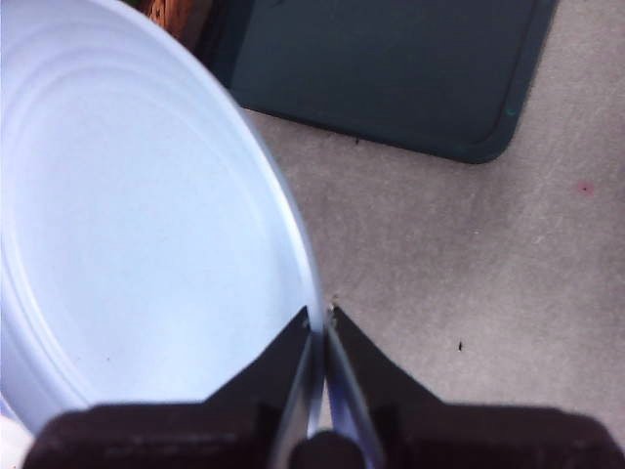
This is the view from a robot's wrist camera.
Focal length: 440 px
From the camera's viewpoint, the closer of the surface at column 12, row 222 and the surface at column 38, row 52 is the surface at column 38, row 52.
The vector from the surface at column 257, row 149 to the surface at column 408, row 158 has a length of 23 centimeters.
The depth of the surface at column 408, row 158 is 33 centimeters.
The real-world distance between the surface at column 38, row 52 and the surface at column 307, row 217 is approximately 21 centimeters.
From the camera's viewpoint, the farther of the surface at column 257, row 149 and the surface at column 18, row 157 is the surface at column 18, row 157.
Seen from the camera, the surface at column 39, row 180 lies at a depth of 18 centimeters.
As the crow flies, the surface at column 18, row 157 to the surface at column 12, row 222 is 3 centimeters.
From the lens, the surface at column 307, row 217 is about 34 centimeters away.
